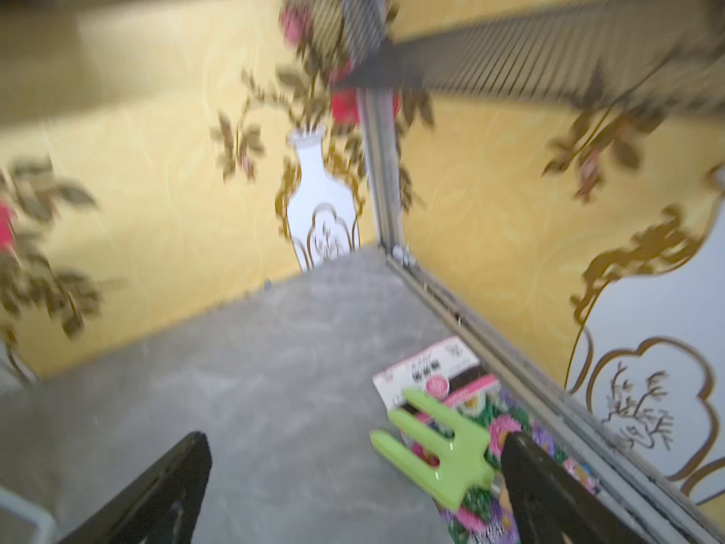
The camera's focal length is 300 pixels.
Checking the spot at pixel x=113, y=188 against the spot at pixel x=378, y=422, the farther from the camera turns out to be the spot at pixel x=113, y=188.
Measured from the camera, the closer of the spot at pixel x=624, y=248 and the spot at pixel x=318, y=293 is the spot at pixel x=624, y=248.
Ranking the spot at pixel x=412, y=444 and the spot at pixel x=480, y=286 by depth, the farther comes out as the spot at pixel x=480, y=286.
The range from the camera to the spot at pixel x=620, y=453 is 270 millimeters.
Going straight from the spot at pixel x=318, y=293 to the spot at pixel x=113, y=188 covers 317 millimeters.
